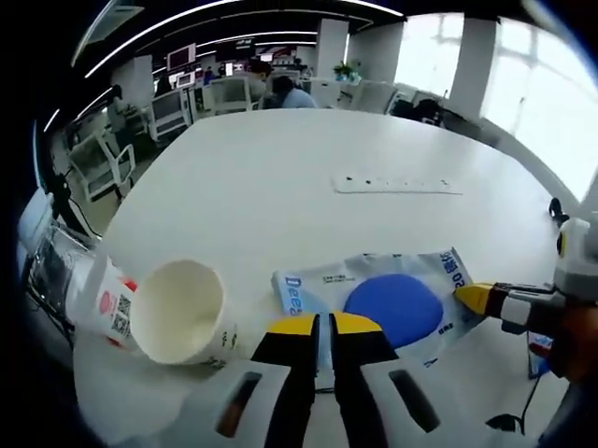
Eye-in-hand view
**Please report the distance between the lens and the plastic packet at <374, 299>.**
About 17.1 centimeters from the camera.

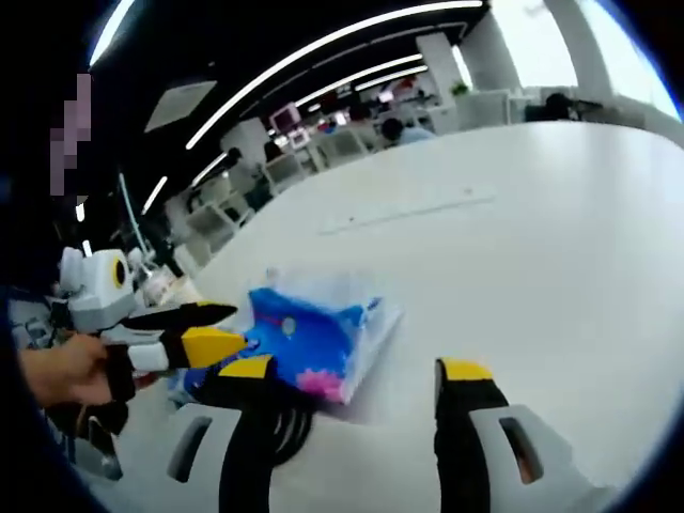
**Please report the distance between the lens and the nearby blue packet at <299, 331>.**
About 17.8 centimeters from the camera.

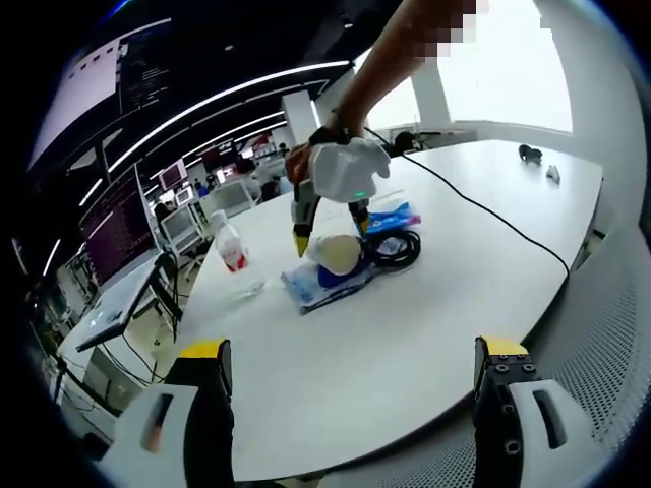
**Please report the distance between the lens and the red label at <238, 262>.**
About 36.4 centimeters from the camera.

